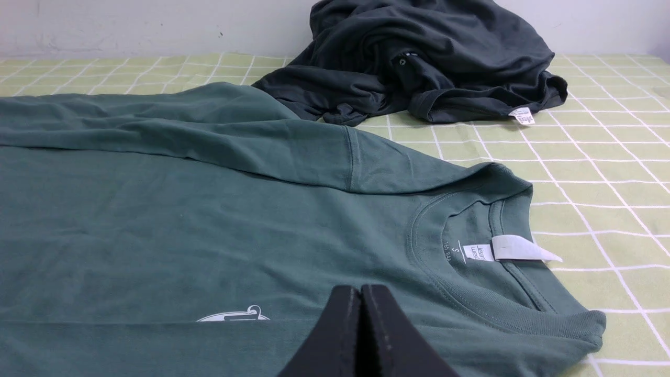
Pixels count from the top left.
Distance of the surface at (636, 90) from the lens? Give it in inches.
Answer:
23.7 inches.
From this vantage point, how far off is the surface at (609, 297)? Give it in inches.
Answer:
12.3 inches.
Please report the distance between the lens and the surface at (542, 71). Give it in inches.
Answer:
21.8 inches.
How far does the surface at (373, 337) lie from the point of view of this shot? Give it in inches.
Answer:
3.5 inches.
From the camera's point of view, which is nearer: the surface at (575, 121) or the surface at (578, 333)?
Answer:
The surface at (578, 333).
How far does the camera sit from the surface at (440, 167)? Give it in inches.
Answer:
17.2 inches.
